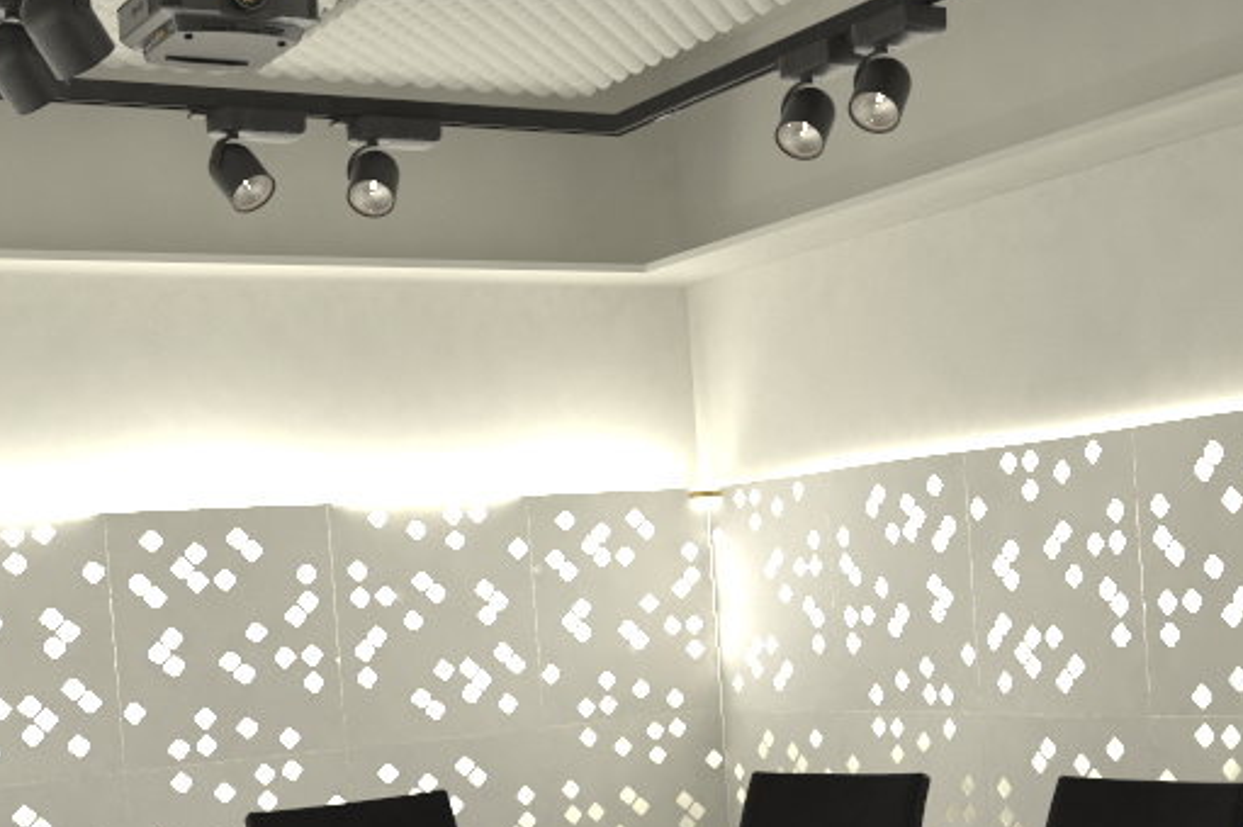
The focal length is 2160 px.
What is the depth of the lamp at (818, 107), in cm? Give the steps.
Edge pixels: (846, 33), (793, 158)
Real size ≈ 24.5 cm
Size in pixels = sqrt((846 - 793)^2 + (158 - 33)^2) = 136 px
Distance from the camera = focal length * real size / size in pixels = 2160 * 24.5 / 136 = 389.1 cm
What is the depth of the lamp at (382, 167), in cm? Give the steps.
Edge pixels: (378, 116), (378, 217)
Real size ≈ 19.6 cm
Size in pixels = 217 - 116 = 101 px
Distance from the camera = focal length * real size / size in pixels = 2160 * 19.6 / 101 = 419.2 cm
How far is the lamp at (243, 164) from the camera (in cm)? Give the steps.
Edge pixels: (250, 107), (250, 212)
Real size ≈ 19.6 cm
Size in pixels = 212 - 107 = 105 px
Distance from the camera = focal length * real size / size in pixels = 2160 * 19.6 / 105 = 403.2 cm
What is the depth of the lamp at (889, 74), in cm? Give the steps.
Edge pixels: (926, 2), (863, 130)
Real size ≈ 24.4 cm
Size in pixels = sqrt((926 - 863)^2 + (130 - 2)^2) = 143 px
Distance from the camera = focal length * real size / size in pixels = 2160 * 24.4 / 143 = 368.6 cm
